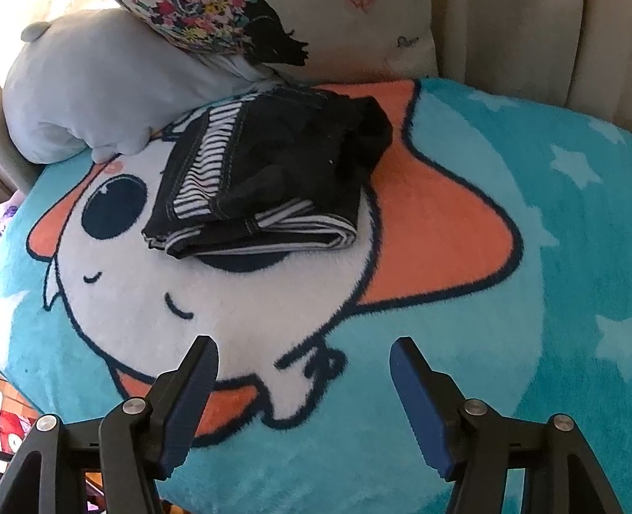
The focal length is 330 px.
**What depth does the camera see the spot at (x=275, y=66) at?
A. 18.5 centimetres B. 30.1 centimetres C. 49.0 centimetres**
B

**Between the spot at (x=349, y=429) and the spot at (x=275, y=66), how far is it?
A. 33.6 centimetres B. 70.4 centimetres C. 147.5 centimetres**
A

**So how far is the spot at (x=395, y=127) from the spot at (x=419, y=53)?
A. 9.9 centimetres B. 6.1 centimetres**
A

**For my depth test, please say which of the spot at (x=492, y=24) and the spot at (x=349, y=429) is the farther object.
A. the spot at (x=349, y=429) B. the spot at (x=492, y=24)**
B

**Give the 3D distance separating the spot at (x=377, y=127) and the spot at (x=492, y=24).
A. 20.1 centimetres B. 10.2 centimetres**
A

